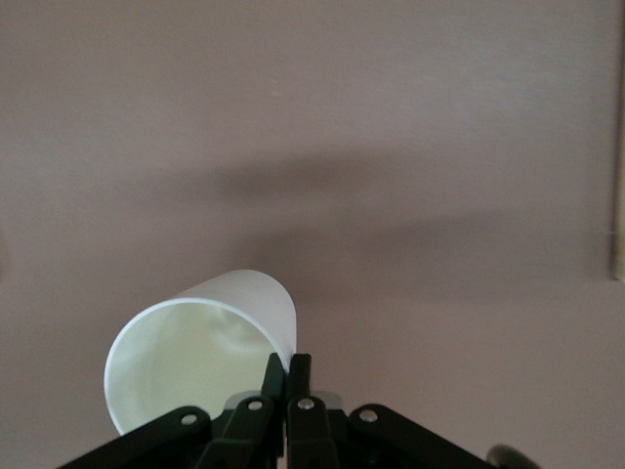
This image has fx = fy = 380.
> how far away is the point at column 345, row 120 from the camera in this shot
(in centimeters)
28.6 centimeters or so.
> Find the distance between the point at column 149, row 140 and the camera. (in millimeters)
Approximately 317 millimeters.
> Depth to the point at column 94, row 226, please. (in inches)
13.7 inches.
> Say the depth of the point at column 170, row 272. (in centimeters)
Estimated at 34.7 centimeters.
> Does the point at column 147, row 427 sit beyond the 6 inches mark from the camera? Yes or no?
No.
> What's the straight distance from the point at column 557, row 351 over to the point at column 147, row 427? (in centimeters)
About 31.8 centimeters.
